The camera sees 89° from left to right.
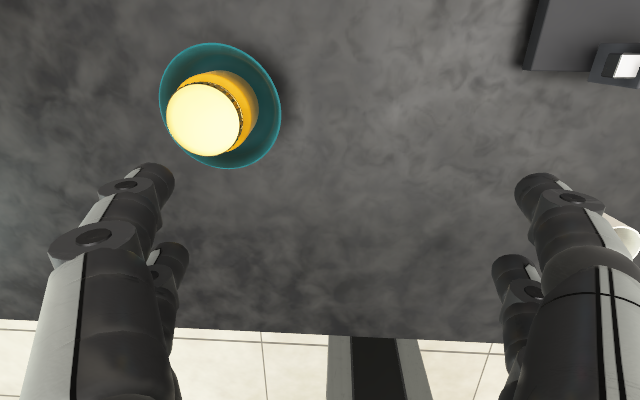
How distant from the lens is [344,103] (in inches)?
16.99

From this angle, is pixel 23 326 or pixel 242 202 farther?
pixel 23 326

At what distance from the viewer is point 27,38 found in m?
0.417

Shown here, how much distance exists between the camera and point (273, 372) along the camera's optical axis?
1848mm

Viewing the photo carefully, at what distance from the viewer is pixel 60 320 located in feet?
0.175

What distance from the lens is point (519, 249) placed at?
0.514 metres

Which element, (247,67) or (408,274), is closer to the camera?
(247,67)

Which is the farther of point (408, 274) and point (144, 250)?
point (408, 274)

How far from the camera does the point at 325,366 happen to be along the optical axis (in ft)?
5.916

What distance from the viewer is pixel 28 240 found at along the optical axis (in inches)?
21.96

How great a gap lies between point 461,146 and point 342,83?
186 mm

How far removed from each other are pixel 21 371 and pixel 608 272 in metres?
2.857

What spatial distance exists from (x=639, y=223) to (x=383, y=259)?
381 millimetres

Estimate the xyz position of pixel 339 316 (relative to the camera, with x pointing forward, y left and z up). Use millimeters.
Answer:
(596, -36, -214)

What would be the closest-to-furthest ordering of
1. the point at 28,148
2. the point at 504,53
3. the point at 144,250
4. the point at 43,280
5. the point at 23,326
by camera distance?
the point at 144,250
the point at 504,53
the point at 28,148
the point at 43,280
the point at 23,326

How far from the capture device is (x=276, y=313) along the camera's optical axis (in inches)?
23.64

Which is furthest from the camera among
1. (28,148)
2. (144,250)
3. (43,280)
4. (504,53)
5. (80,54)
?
(43,280)

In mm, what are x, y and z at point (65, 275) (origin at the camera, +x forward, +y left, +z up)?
(64, 50, -15)

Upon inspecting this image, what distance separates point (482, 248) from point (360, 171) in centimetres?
23.7

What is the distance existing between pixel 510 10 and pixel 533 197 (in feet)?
1.235

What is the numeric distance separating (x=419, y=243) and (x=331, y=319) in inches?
8.68

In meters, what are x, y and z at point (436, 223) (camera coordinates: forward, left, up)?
(0.502, -0.181, -0.036)

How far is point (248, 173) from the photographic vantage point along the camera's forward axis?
482 millimetres
